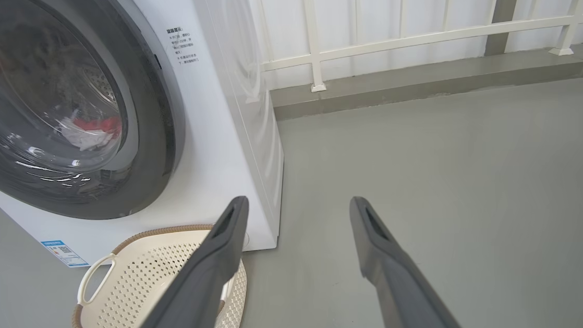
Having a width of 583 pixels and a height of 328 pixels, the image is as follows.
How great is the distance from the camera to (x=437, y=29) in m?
1.26

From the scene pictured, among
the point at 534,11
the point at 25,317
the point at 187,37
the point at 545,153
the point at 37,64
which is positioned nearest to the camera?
the point at 187,37

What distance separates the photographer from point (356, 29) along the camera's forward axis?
127.2 cm

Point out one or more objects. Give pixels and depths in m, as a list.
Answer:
- white railing (400,37): 1.282 m

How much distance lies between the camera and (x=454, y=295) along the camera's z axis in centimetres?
48.3

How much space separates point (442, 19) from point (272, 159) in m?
1.13

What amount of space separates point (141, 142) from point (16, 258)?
0.87 metres

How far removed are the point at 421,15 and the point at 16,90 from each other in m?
1.47

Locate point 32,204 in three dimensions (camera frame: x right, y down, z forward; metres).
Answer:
(-0.531, 0.081, 0.496)

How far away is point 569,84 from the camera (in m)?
1.12

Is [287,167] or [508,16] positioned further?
[508,16]

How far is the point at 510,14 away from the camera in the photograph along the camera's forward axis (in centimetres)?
117.4

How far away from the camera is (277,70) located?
1406mm

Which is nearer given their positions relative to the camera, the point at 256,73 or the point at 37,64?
the point at 37,64

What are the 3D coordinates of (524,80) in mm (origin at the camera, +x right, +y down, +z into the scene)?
(1063, -382, 1160)

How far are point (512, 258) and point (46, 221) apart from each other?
3.486ft

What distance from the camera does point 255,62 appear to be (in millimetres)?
696

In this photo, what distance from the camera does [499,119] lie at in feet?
3.21
